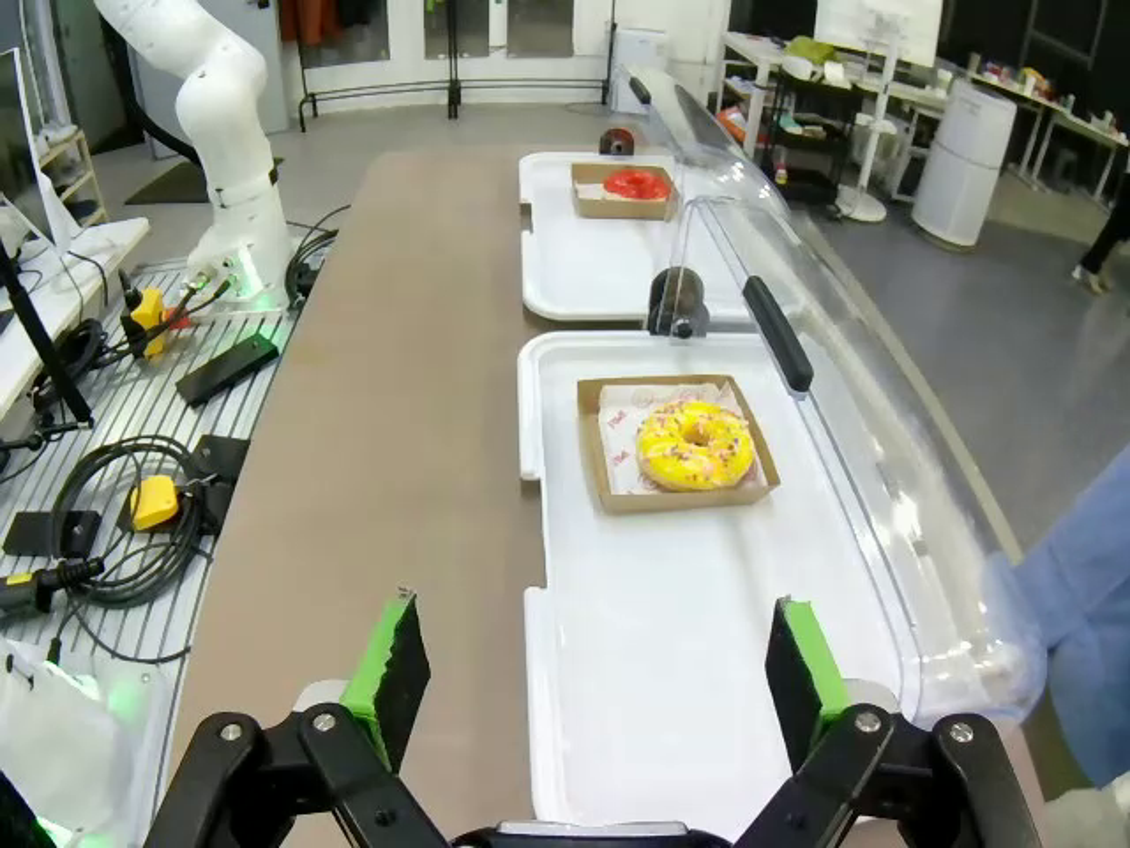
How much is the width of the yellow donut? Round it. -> Approx. 9cm.
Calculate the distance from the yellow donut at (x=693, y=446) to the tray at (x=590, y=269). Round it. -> Approx. 32cm.
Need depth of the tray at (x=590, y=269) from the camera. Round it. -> Approx. 72cm.
